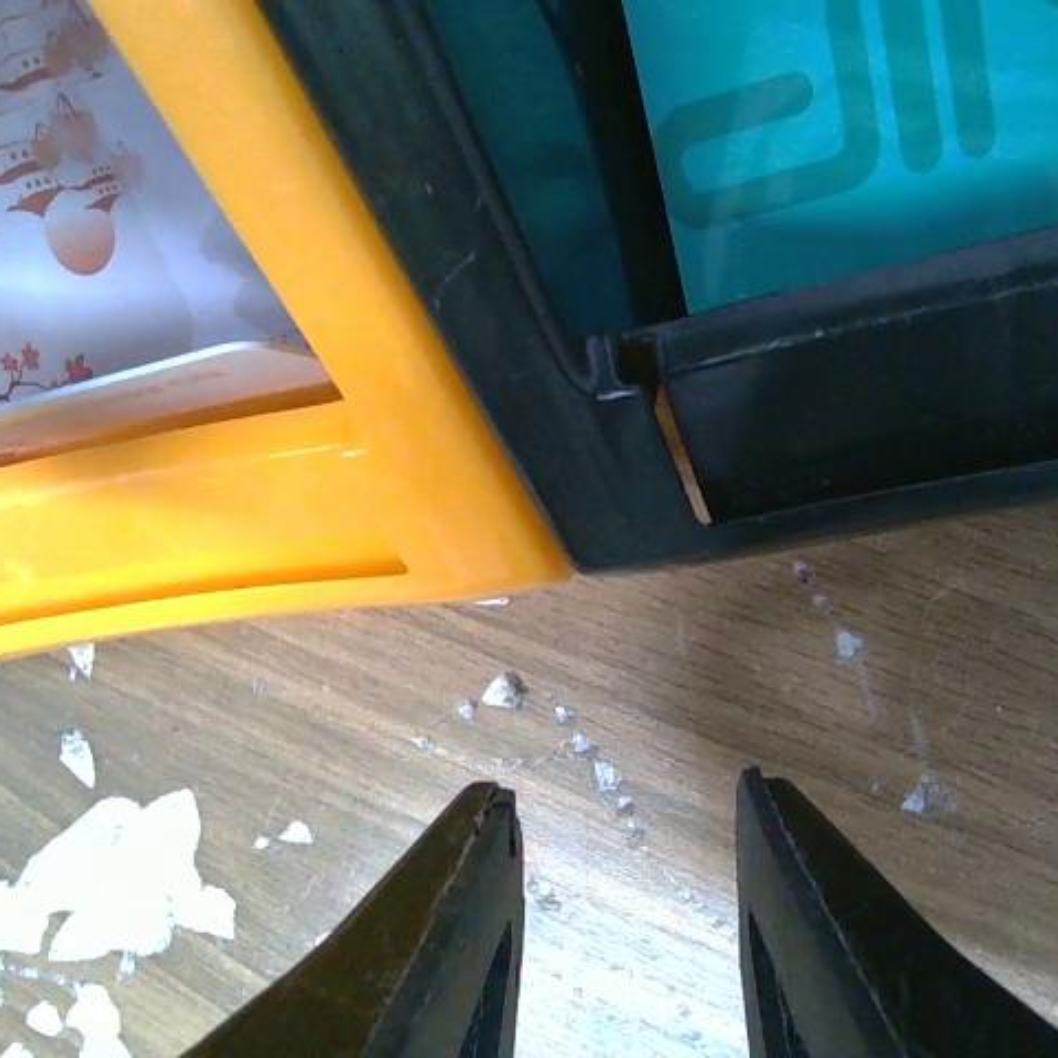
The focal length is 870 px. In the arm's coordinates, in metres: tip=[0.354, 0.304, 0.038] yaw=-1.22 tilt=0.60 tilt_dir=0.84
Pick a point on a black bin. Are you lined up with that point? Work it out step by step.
Black bin: pixel (909, 375)
Where the gripper would land if lowered straight down: (685, 780)
Offset right in the image ≈ 0.031 m
Offset up in the image ≈ 0.044 m
Image right, in the arm's axes = (cos(yaw), sin(yaw)) = (cos(-1.22), sin(-1.22)) = (0.344, -0.939)
Image up, in the arm's axes = (-sin(yaw), cos(yaw)) = (0.939, 0.344)
Move = offset right × image right + offset up × image up = 0.031 × (0.344, -0.939) + 0.044 × (0.939, 0.344) = (0.052, -0.014) m
New position = tip + move = (0.354, 0.304) + (0.052, -0.014) = (0.406, 0.290) m
Distance to move = √(0.052² + (-0.014)²) = 0.054 m
Lined up (within 0.02 m)? 0.054 ≥ 0.02, so no
